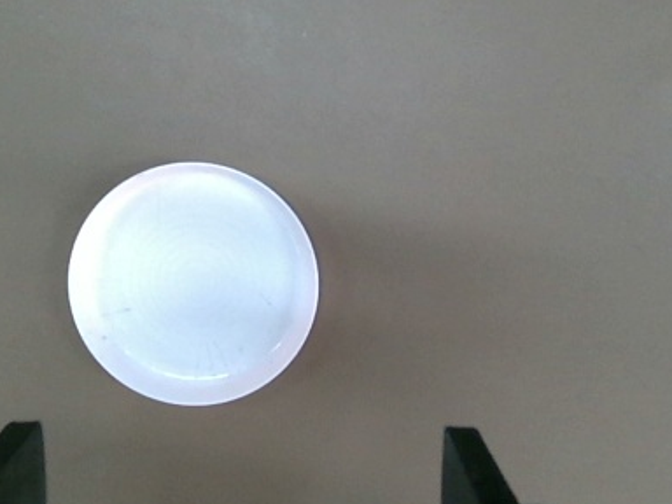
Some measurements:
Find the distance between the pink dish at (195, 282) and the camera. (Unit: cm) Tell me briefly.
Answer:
Estimated at 51.2 cm.
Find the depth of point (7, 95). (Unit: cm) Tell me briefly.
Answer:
Estimated at 47.9 cm.
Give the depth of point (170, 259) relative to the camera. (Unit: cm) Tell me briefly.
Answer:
50.6 cm, roughly.
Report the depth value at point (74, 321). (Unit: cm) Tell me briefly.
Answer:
51.7 cm or so.
